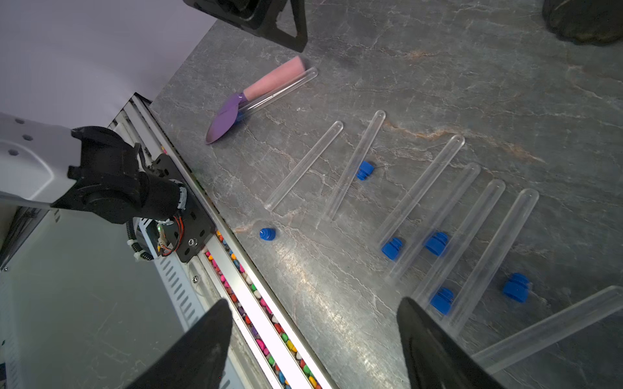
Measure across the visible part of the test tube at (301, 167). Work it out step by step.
Real size ~ 15.3 cm
Edge pixels: (266, 209), (341, 121)
Size in the image = sqrt((341 - 266)**2 + (209 - 121)**2) = 116 px
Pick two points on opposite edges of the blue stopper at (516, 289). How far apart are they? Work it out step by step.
Real size ~ 2.3 cm
Edge pixels: (512, 298), (524, 275)
Size in the image = sqrt((524 - 512)**2 + (298 - 275)**2) = 26 px
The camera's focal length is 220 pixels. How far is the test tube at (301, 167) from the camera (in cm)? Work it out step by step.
Distance from the camera = focal length * real size / size in the image = 220 * 15.3 / 116 = 29.0 cm
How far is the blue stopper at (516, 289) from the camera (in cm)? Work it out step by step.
Distance from the camera = focal length * real size / size in the image = 220 * 2.3 / 26 = 19.5 cm
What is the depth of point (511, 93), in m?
0.242
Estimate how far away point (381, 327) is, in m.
0.228
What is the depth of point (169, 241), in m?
0.345
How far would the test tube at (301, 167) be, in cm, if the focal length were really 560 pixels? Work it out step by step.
Distance from the camera = focal length * real size / size in the image = 560 * 15.3 / 116 = 73.9 cm
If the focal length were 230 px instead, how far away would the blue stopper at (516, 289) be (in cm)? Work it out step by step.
Distance from the camera = focal length * real size / size in the image = 230 * 2.3 / 26 = 20.3 cm
